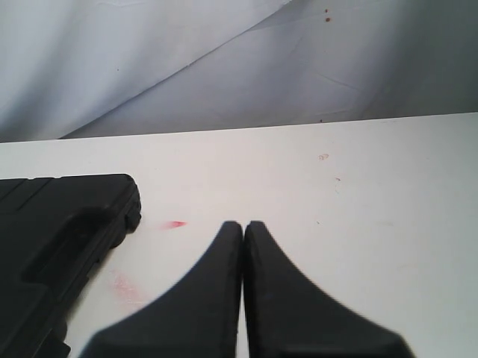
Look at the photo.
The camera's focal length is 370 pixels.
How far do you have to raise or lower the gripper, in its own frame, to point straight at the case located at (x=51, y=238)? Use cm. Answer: 13.1 centimetres down
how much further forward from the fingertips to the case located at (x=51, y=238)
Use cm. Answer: 23.2 centimetres
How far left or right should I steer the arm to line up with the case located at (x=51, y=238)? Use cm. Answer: 19.0 centimetres to the left
